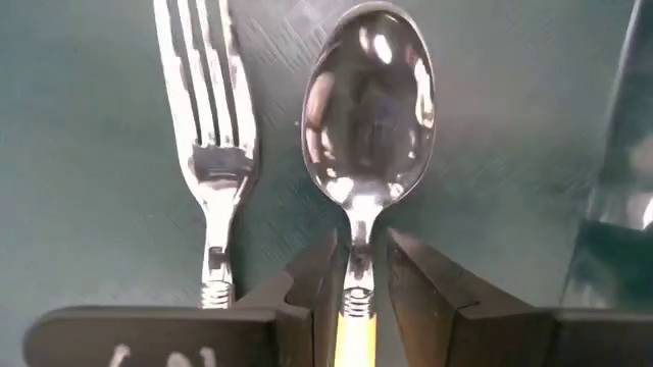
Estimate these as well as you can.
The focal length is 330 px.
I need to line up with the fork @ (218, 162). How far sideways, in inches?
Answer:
left: 1.9 inches
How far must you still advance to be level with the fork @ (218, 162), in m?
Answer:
0.011 meters
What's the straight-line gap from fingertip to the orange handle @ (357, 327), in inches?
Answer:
1.1 inches
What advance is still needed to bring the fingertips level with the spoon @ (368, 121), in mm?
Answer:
8 millimeters
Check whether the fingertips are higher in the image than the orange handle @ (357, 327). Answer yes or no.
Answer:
yes
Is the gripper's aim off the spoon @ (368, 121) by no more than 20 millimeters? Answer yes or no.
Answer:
no
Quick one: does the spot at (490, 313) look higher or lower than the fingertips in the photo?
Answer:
lower
